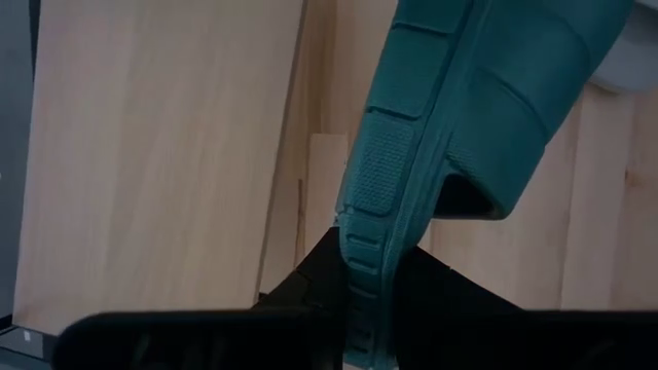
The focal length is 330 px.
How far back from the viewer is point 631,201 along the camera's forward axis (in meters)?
0.331

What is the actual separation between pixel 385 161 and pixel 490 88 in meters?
0.034

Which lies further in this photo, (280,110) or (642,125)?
(642,125)

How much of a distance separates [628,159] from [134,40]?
453mm

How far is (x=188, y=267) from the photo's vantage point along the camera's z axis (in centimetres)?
24.0

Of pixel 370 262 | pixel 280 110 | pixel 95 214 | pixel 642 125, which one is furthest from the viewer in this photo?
pixel 642 125

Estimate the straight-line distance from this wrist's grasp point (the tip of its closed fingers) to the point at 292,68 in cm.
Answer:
15.2

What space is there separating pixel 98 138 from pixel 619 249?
1.591 feet

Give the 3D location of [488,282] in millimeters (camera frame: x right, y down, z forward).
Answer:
(169, 101, 355)

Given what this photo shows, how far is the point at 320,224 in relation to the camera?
0.375 m

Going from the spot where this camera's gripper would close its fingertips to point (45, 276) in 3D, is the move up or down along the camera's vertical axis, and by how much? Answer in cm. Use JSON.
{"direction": "down", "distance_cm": 5.1}

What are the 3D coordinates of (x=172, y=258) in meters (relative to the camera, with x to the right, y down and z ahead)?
(-0.116, 0.051, 0.242)

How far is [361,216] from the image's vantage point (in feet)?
0.265

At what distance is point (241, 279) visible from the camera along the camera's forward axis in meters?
0.235

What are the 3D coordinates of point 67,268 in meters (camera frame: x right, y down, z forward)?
(-0.204, 0.062, 0.255)

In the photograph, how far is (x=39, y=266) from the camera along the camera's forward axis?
10.16 inches

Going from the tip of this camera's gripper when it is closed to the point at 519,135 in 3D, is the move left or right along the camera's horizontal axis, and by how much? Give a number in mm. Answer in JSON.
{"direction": "right", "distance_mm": 40}

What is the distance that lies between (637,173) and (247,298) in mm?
388

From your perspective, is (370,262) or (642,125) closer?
(370,262)

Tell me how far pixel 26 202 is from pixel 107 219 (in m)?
0.071

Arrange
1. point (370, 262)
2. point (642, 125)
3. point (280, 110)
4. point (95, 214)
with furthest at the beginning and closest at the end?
point (642, 125), point (95, 214), point (280, 110), point (370, 262)

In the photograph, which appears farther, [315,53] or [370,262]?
[315,53]

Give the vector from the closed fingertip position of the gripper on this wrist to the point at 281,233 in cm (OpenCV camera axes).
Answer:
(-6.7, 3.3, 27.2)

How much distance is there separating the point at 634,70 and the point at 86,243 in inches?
19.66

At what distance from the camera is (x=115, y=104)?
0.785ft

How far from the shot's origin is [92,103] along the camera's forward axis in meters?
0.242

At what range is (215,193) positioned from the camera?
234 millimetres
